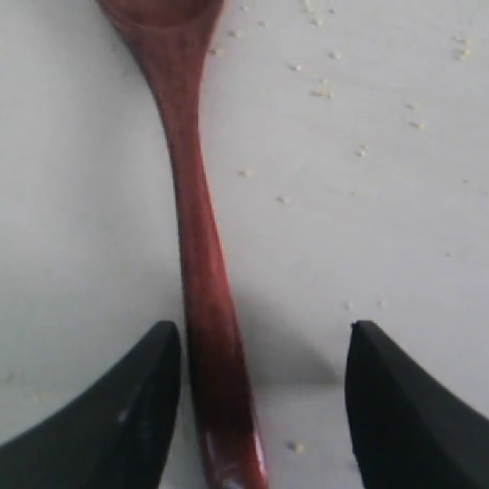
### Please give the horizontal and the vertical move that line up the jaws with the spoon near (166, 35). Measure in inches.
Left 1.1 inches, then up 2.8 inches.

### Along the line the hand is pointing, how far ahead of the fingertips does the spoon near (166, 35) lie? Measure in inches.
About 2.0 inches.

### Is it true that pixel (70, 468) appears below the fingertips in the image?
Yes.

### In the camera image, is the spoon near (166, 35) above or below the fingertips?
Above.

